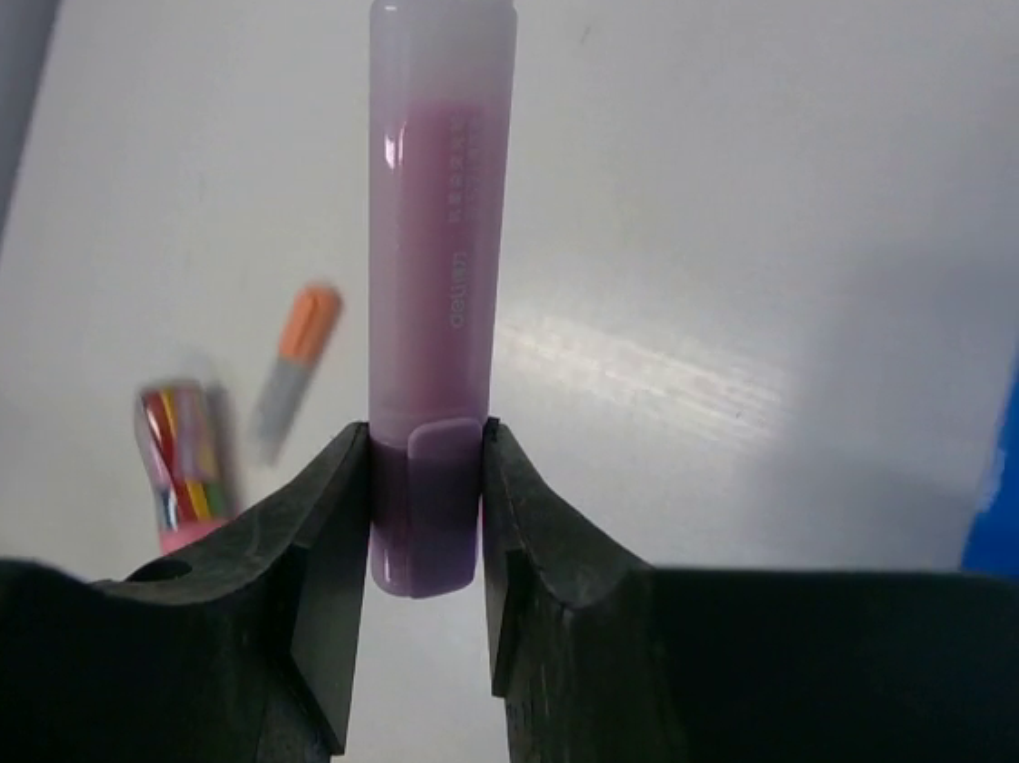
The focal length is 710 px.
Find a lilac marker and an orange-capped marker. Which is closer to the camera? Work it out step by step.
Lilac marker: pixel (441, 28), depth ≈ 10.4 cm
Orange-capped marker: pixel (316, 309), depth ≈ 41.3 cm
Compare the depths: 10.4 < 41.3
Answer: lilac marker
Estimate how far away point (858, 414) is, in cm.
26.4
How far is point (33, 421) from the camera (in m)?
0.61
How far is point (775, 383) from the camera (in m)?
0.28
